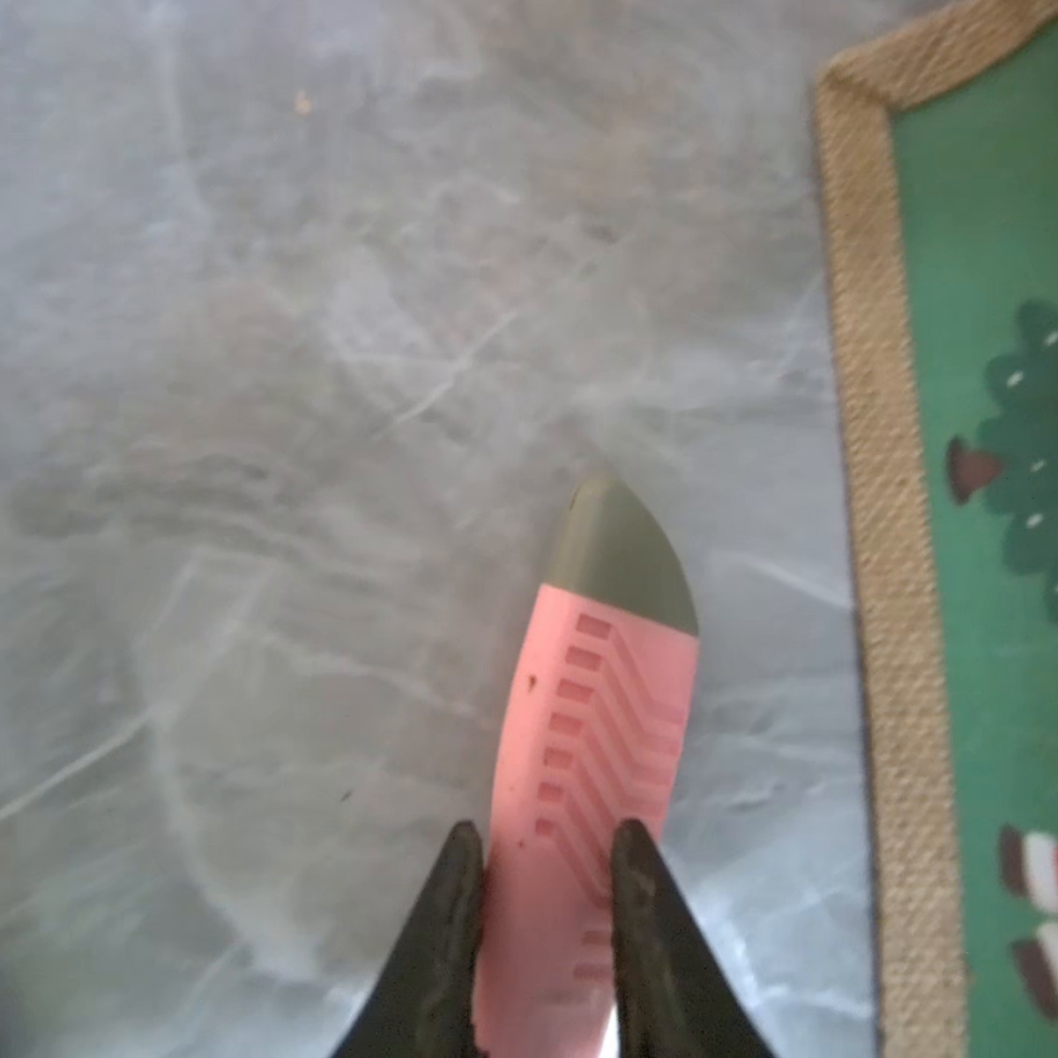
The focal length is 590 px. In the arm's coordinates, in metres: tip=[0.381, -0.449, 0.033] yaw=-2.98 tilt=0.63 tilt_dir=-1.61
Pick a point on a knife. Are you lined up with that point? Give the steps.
Knife: at (603, 697)
Spot straight below the gripper: (543, 858)
Gap right in the picture ≈ 0.009 m
Gap up in the picture ≈ 0.024 m
Picture right, in the arm's axes = (cos(yaw), sin(yaw)) = (cos(-2.98), sin(-2.98)) = (-0.987, -0.161)
Picture up, in the arm's axes = (-sin(yaw), cos(yaw)) = (0.161, -0.987)
Move = gap right × picture right + gap up × picture up = 0.009 × (-0.987, -0.161) + 0.024 × (0.161, -0.987) = (-0.005, -0.025) m
Target = tip + move = (0.381, -0.449) + (-0.005, -0.025) = (0.376, -0.474) m
Distance to move = √((-0.005)² + (-0.025)²) = 0.025 m
Lined up (within 0.02 m)? 0.025 ≥ 0.02, so no
